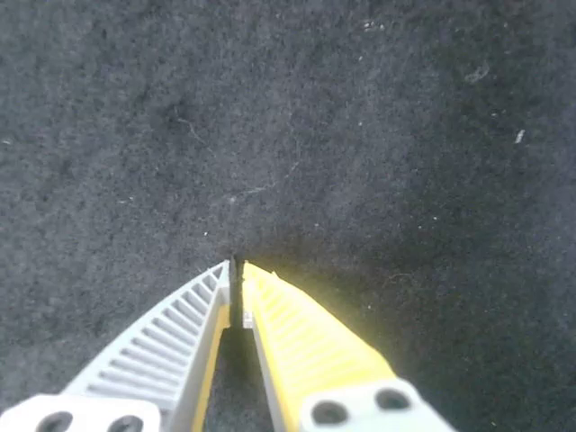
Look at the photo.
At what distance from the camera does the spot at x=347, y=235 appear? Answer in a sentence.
The spot at x=347, y=235 sits 5 in from the camera.
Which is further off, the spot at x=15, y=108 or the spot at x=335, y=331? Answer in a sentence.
Of the spot at x=15, y=108 and the spot at x=335, y=331, the one sitting further away is the spot at x=15, y=108.
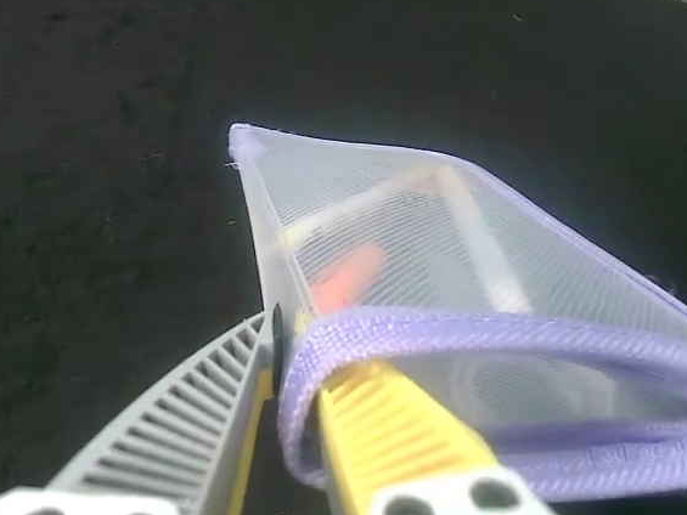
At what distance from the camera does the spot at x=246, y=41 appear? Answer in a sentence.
The spot at x=246, y=41 sits 12 in from the camera.
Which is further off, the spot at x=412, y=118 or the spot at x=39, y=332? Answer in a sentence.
Of the spot at x=412, y=118 and the spot at x=39, y=332, the one sitting further away is the spot at x=412, y=118.
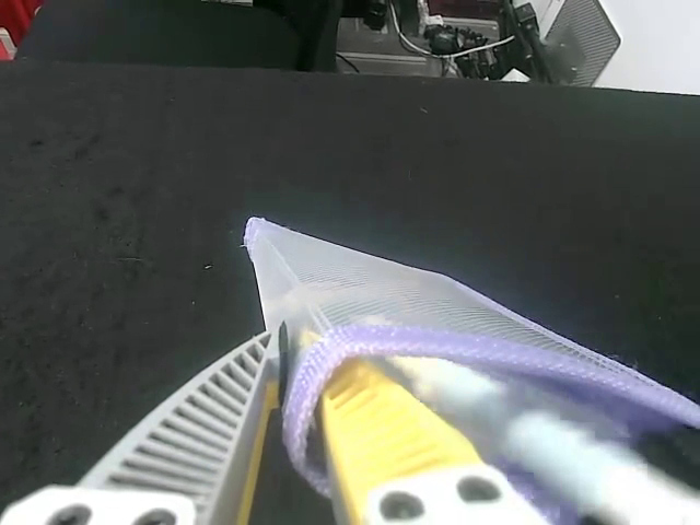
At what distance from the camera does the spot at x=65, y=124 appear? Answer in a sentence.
The spot at x=65, y=124 sits 13 in from the camera.
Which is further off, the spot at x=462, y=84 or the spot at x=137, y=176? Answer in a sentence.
Of the spot at x=462, y=84 and the spot at x=137, y=176, the one sitting further away is the spot at x=462, y=84.
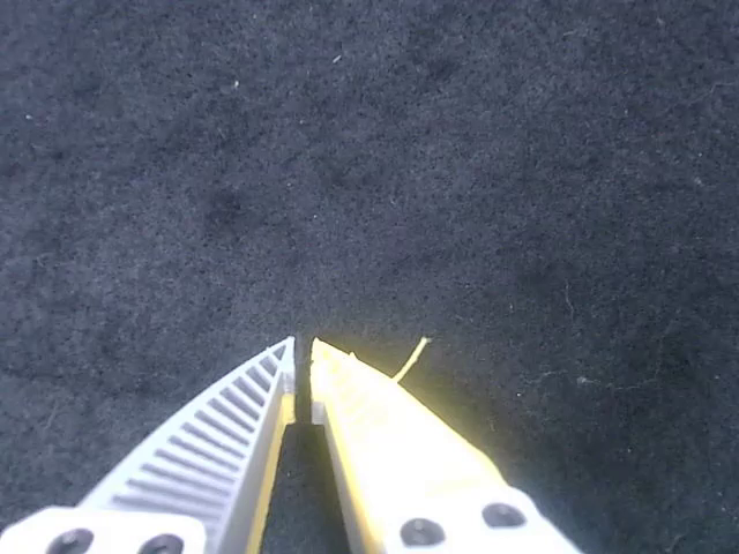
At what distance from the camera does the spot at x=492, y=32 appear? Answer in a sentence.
The spot at x=492, y=32 sits 6 in from the camera.
